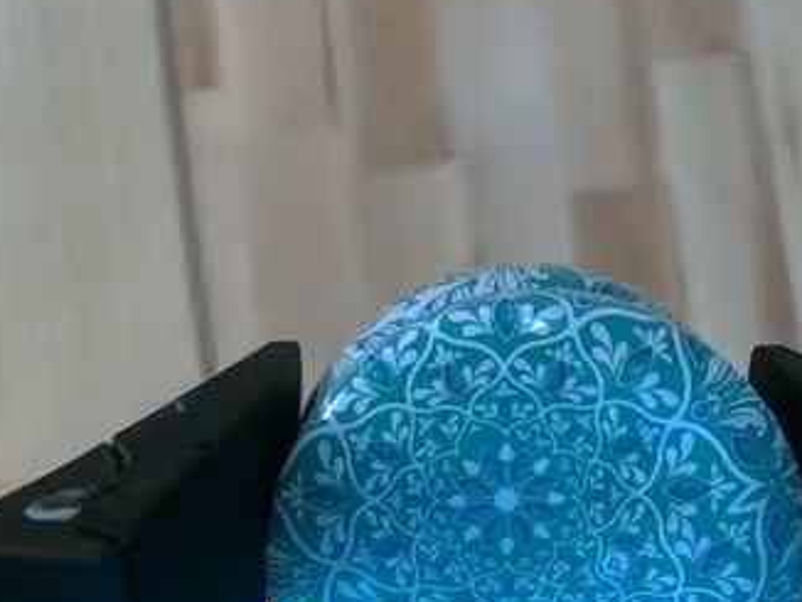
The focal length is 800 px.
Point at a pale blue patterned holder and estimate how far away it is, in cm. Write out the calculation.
Position in the image: (539, 539)
Edges: (281, 480), (798, 480)
Span in pixels = 798 - 281 = 517 px
Real span ≈ 5.5 cm
Distance from the camera = focal length · real span / span in pixels = 800 · 5.5 / 517 = 8.5 cm
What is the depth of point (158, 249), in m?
0.182
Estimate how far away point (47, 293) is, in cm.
18.0
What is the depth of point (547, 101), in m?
0.336
